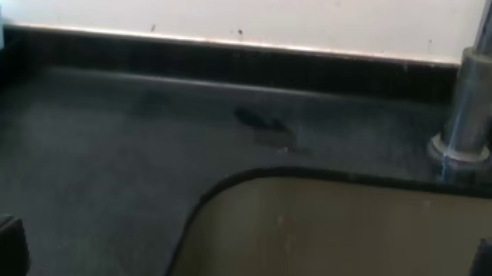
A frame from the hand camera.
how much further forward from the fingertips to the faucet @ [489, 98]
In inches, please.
10.3

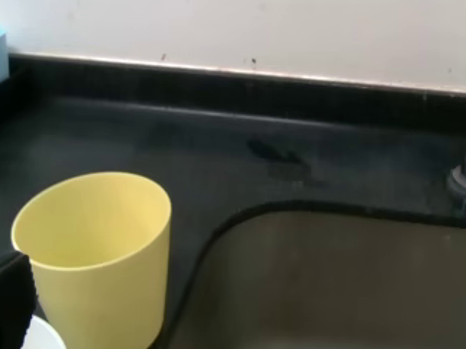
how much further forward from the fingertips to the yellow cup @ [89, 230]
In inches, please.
5.5

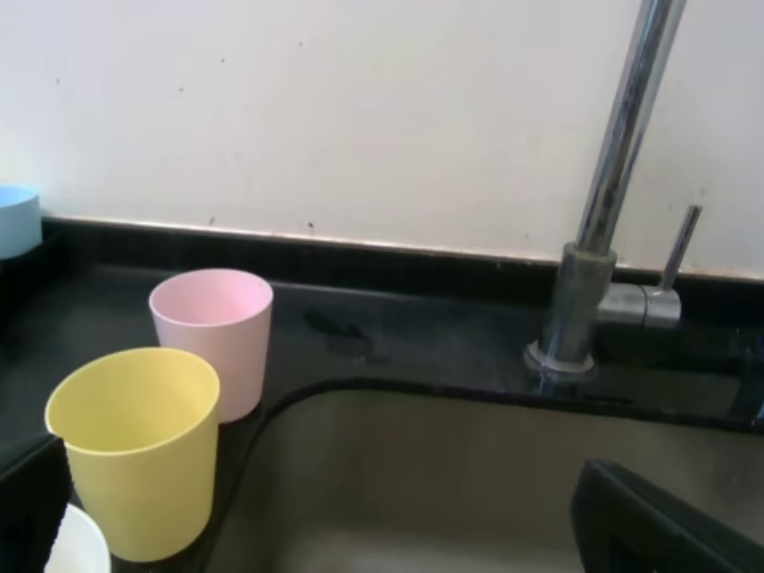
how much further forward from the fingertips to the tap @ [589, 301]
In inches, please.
10.3

